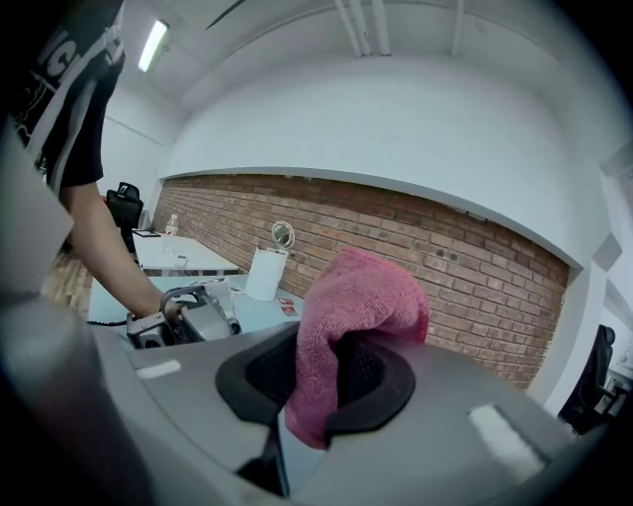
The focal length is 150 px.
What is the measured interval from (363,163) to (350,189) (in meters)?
0.166

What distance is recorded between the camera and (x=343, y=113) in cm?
68.5

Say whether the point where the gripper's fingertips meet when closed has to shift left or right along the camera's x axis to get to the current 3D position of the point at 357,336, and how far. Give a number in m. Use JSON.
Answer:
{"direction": "right", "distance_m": 0.028}

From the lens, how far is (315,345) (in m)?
0.074

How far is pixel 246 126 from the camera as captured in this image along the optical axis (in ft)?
3.197

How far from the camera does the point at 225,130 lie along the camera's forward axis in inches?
43.55

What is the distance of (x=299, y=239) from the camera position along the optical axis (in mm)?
831

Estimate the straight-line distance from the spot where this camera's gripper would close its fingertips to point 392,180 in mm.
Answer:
669

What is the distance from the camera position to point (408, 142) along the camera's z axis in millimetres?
554

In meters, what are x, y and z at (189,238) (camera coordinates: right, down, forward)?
(-1.302, -0.098, 1.209)

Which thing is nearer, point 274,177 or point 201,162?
point 274,177

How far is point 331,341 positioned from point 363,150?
78.4 centimetres

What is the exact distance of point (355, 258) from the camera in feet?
0.355

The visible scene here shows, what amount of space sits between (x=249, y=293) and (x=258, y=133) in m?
1.098

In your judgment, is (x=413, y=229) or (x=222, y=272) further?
(x=222, y=272)

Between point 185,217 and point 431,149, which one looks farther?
point 185,217

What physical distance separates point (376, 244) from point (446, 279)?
0.376 m

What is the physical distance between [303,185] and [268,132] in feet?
1.637

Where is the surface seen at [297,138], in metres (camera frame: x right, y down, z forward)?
(-0.135, -0.654, 0.766)

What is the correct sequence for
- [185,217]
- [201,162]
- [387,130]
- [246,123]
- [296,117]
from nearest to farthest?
[387,130] → [296,117] → [246,123] → [201,162] → [185,217]

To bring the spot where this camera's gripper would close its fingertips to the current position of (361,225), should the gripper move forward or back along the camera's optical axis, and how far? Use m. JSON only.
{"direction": "forward", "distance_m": 0.618}

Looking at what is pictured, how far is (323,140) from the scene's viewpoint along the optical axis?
2.306 ft

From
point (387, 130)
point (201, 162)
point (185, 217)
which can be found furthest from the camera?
point (185, 217)

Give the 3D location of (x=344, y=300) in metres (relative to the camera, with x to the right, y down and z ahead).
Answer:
(0.014, 0.030, 0.082)

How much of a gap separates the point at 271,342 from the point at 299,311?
58.7 cm

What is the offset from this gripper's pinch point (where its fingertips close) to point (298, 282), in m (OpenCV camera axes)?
(-0.112, 0.132, 0.694)

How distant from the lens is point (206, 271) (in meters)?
0.735
